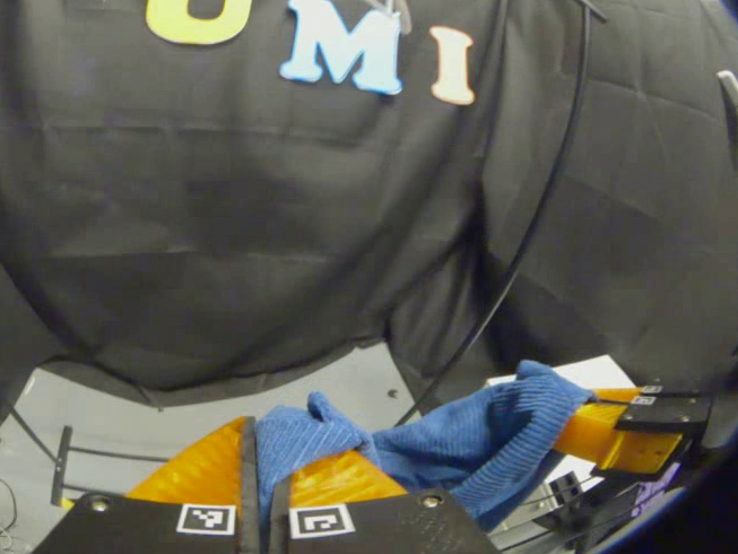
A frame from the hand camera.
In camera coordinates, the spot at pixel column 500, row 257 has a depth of 1302 mm.
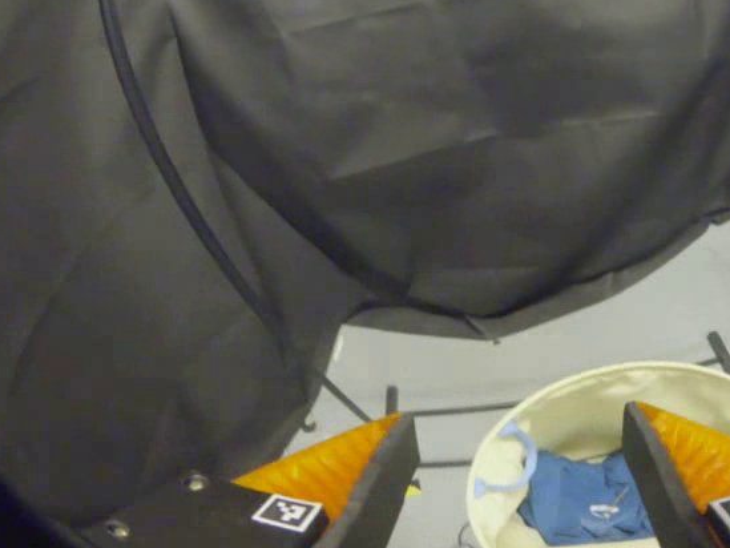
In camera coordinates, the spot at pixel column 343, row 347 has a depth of 1424 mm.
